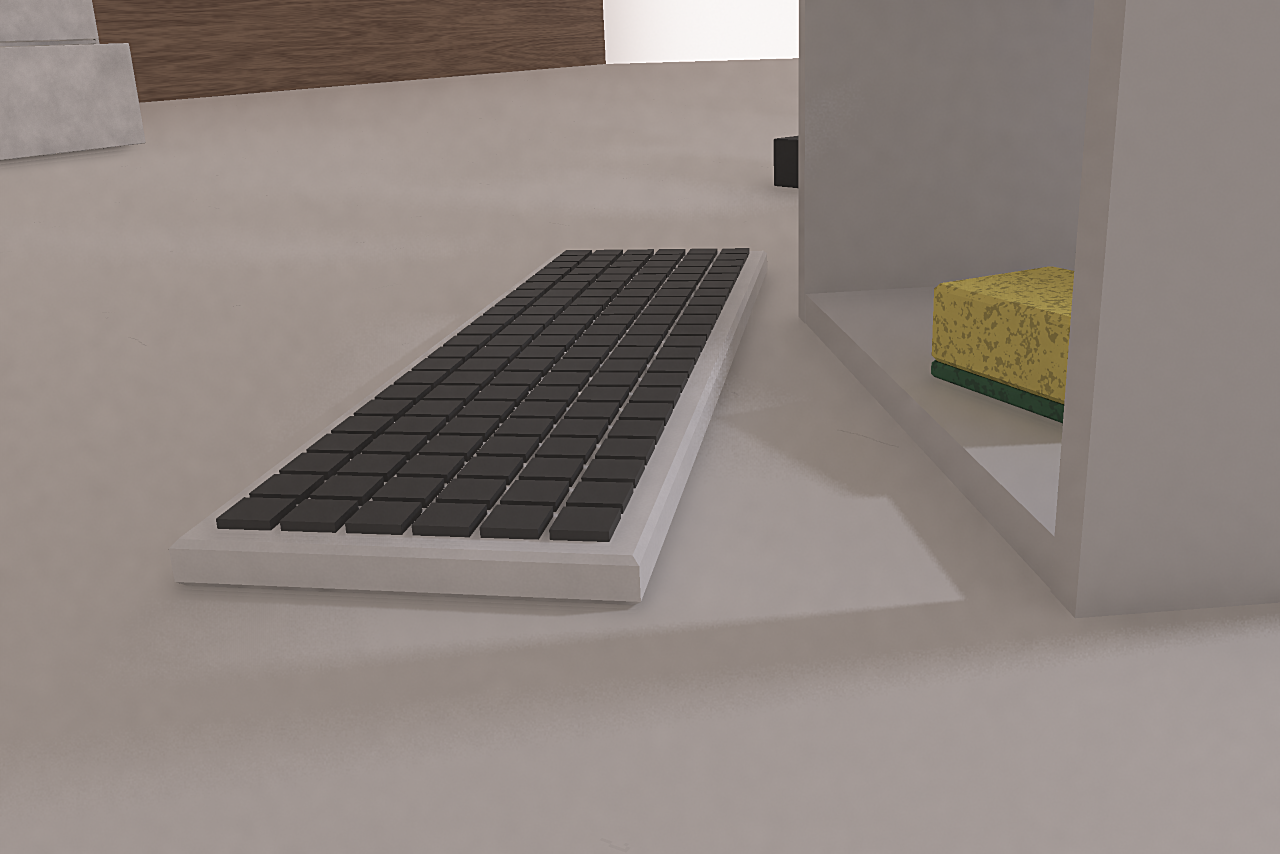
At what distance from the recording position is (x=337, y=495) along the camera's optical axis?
33.9 centimetres

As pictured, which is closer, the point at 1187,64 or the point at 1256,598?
the point at 1187,64

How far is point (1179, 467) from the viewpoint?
27.6 cm

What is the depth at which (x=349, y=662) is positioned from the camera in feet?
0.922

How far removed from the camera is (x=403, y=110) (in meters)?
2.608

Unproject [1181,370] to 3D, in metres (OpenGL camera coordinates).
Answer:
(0.123, 0.013, -0.268)

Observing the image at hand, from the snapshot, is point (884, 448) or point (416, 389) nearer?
point (884, 448)

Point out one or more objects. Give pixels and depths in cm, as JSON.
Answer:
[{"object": "keyboard", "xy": [507, 445], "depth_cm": 37.4}]

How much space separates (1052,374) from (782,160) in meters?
0.734

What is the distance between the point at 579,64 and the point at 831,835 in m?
5.875

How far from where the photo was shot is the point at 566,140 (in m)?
1.670

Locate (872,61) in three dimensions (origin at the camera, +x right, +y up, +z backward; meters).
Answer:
(0.108, 0.169, -0.546)

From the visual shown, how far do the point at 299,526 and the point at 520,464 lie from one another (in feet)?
0.230

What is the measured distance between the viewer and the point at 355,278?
0.746m

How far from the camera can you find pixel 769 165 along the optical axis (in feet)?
4.124

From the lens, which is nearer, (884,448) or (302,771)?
(302,771)

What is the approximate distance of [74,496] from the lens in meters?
0.396

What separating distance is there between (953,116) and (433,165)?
95.6cm
